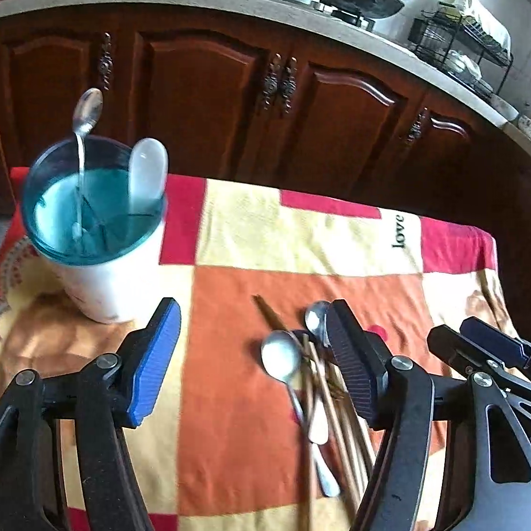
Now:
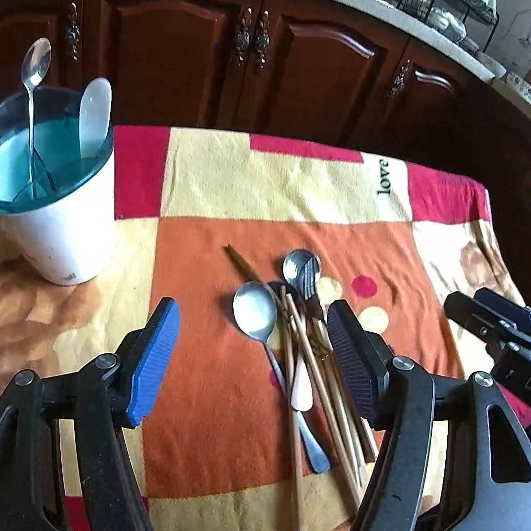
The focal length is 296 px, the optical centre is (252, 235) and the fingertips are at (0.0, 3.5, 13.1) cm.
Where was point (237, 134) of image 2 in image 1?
[268, 189]
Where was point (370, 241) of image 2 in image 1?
[384, 292]
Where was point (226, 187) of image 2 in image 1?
[257, 240]
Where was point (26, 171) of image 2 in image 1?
[72, 215]
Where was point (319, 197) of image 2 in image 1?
[340, 251]
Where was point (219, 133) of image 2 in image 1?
[252, 187]
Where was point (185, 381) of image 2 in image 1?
[218, 415]
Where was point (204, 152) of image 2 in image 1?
[238, 205]
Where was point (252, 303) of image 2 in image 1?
[279, 350]
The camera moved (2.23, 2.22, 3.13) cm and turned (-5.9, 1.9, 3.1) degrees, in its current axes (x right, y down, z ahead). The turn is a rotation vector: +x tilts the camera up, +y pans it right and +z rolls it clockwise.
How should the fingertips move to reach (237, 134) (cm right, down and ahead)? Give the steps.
In image 1: (268, 189)
Lens distortion: too large to triangulate
Estimated depth ≈ 33.6 cm
Right of the camera ≈ -1.7 cm
Down from the camera ≈ -11.9 cm
From the fingertips = (right, down, depth) - fingertips = (-1.7, -11.9, 33.6) - (0.0, 3.5, 13.1) = (-1.7, -15.4, 20.5) cm
Between the fingers? no
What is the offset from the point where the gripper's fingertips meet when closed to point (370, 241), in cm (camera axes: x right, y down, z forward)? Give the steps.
In image 1: (384, 292)
Lens distortion: too large to triangulate
Estimated depth ≈ 35.2 cm
Right of the camera ≈ 14.9 cm
Down from the camera ≈ 0.7 cm
From the fingertips = (right, down, depth) - fingertips = (14.9, 0.7, 35.2) - (0.0, 3.5, 13.1) = (14.9, -2.8, 22.1) cm
Between the fingers? no
